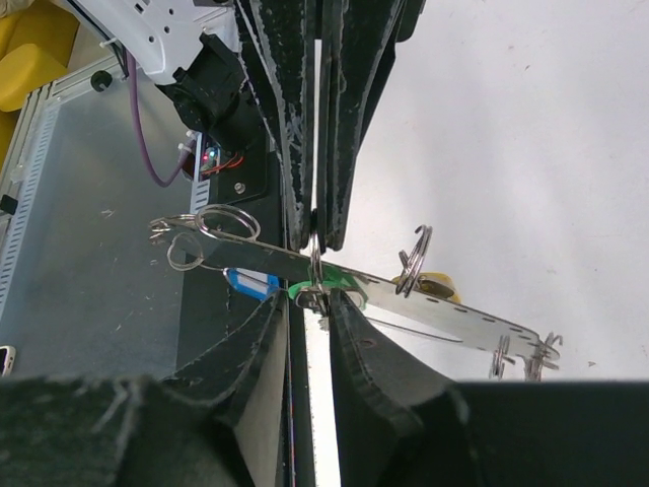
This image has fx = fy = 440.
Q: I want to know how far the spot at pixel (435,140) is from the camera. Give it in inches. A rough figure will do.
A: 19 inches.
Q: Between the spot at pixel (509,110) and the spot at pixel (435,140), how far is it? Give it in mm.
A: 78 millimeters.
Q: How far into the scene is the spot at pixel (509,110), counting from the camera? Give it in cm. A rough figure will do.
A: 45 centimeters.
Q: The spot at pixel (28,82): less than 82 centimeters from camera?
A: No.
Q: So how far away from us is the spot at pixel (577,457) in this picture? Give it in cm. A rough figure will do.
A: 3 centimeters.
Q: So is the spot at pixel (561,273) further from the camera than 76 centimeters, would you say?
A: No.
